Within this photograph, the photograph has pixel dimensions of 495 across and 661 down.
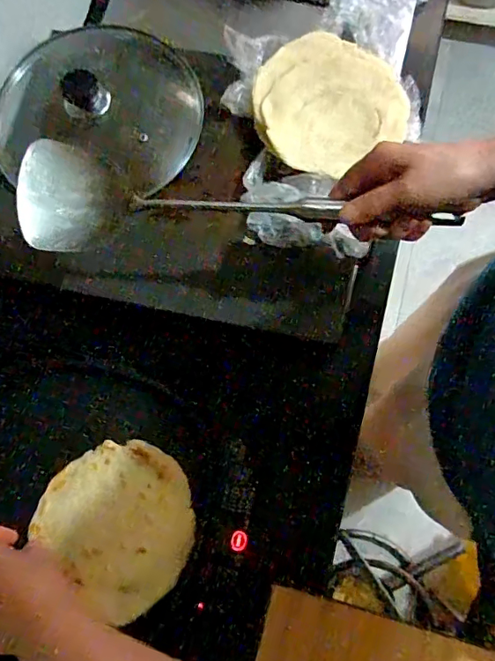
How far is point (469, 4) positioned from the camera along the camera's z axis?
144.6 cm

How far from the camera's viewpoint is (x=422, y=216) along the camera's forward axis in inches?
15.84

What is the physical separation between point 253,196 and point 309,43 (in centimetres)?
20.5

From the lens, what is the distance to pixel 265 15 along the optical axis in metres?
0.757

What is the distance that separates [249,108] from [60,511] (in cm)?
50.4

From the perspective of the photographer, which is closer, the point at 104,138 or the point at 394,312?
the point at 104,138

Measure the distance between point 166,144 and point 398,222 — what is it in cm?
32.4

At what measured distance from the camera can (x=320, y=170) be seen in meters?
0.541

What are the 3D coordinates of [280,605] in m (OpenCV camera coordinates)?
(0.035, 0.290, 0.518)

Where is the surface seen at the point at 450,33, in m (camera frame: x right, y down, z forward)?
(0.629, -0.918, 1.515)

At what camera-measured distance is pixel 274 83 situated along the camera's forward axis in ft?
1.892

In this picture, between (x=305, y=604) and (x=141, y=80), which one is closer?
(x=305, y=604)

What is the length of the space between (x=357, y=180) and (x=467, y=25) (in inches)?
57.89

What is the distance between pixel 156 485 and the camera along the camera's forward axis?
53.0 centimetres

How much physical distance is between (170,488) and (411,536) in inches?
34.90

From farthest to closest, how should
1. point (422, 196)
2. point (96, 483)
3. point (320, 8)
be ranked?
1. point (320, 8)
2. point (96, 483)
3. point (422, 196)

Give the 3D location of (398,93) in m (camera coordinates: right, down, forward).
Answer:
(0.174, -0.273, 0.564)

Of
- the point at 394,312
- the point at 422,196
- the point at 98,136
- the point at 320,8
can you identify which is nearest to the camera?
the point at 422,196

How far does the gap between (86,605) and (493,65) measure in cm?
180.6

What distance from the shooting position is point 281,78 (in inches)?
22.80

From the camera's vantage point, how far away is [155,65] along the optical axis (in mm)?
616

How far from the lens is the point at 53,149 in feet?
1.429

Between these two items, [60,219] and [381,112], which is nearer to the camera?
[60,219]
